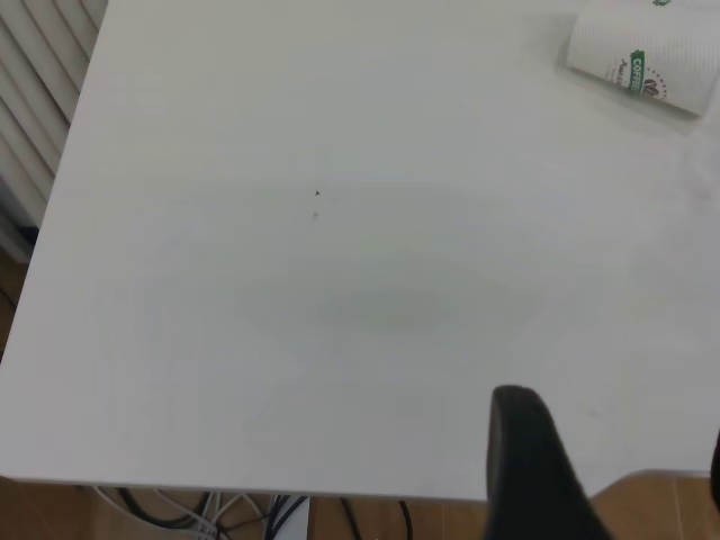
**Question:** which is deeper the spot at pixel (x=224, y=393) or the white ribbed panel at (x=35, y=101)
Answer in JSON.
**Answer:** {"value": "white ribbed panel at (x=35, y=101)"}

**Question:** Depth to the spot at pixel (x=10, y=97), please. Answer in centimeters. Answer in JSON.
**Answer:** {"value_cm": 104.4}

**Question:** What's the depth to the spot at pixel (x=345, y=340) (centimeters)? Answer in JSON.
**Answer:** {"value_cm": 51.5}

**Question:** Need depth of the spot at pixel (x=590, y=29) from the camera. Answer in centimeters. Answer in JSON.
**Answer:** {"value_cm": 58.8}

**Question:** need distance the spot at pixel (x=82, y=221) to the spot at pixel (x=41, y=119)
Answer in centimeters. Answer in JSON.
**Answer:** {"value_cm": 64.6}

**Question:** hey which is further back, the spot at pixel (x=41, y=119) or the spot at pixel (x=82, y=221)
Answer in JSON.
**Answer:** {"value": "spot at pixel (x=41, y=119)"}

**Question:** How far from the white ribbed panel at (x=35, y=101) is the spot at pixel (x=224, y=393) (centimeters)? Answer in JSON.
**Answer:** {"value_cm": 79.3}

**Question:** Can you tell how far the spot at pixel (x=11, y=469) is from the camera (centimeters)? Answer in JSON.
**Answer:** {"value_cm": 48.5}

